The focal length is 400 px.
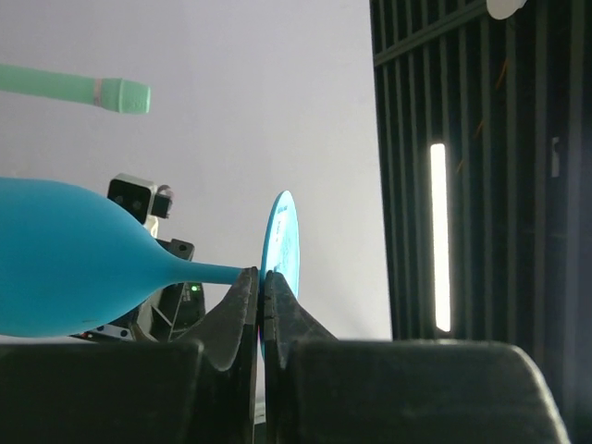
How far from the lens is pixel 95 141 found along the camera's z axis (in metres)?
0.763

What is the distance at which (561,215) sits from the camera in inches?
72.87

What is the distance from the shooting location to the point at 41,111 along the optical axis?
724 mm

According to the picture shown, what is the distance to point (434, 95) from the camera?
246.1 centimetres

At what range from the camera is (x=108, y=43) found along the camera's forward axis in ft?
2.471

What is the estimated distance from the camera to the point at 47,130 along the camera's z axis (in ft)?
2.397

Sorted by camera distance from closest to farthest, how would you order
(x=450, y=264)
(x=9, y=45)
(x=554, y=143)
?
(x=9, y=45), (x=554, y=143), (x=450, y=264)

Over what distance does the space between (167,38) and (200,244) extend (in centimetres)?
43.1

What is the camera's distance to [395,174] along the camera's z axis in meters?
2.942

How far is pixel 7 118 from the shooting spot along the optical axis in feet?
2.311

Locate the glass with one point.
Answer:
(21,254)

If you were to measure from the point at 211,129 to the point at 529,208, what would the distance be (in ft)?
5.755

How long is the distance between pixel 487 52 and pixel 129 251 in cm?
232.7

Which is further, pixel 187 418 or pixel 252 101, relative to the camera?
pixel 252 101

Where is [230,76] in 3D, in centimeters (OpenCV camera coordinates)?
(-14.0, -31.0, 84.2)

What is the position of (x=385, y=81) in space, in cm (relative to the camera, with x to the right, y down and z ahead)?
(62.4, -99.1, 287.4)

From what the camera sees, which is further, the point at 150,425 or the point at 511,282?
the point at 511,282

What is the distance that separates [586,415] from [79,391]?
7.796 feet
